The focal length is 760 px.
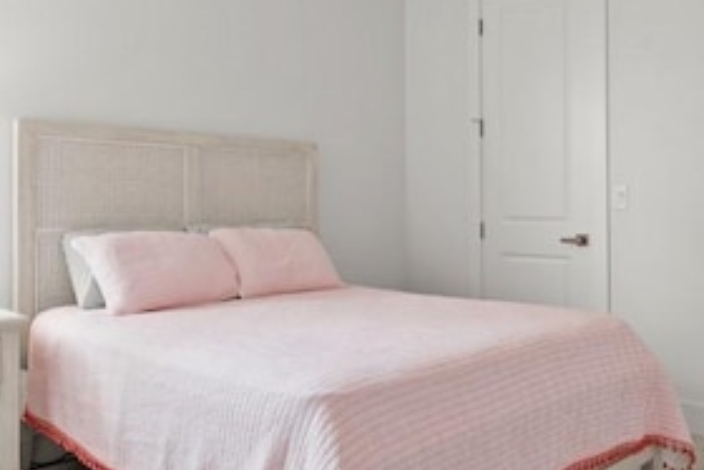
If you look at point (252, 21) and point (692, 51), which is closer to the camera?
point (692, 51)

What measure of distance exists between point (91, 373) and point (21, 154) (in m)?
1.07

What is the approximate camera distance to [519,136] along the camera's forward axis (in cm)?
413

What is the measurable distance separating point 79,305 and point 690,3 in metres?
2.99

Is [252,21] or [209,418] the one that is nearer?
[209,418]

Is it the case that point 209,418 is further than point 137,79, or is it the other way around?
point 137,79

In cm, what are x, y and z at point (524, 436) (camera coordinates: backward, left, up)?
(-208, -48, -54)

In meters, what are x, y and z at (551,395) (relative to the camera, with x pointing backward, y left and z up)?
(-2.18, -0.58, -0.46)

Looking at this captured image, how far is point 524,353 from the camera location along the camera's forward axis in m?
2.20

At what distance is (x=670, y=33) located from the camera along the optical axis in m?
3.42

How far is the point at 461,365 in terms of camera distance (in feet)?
6.70

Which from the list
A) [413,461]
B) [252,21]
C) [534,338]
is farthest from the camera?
[252,21]

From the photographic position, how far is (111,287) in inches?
117

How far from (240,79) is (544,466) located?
2.58m

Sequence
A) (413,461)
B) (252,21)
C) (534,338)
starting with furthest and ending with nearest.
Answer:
1. (252,21)
2. (534,338)
3. (413,461)

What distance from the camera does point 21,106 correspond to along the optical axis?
3.20 metres

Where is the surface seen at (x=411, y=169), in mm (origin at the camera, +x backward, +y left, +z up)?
(-4794, -393, 426)

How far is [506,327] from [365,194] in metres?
2.27

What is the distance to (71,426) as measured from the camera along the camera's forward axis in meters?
2.70

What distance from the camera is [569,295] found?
12.9ft

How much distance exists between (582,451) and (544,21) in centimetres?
250

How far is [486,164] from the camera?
14.2 feet

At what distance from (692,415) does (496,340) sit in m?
1.74
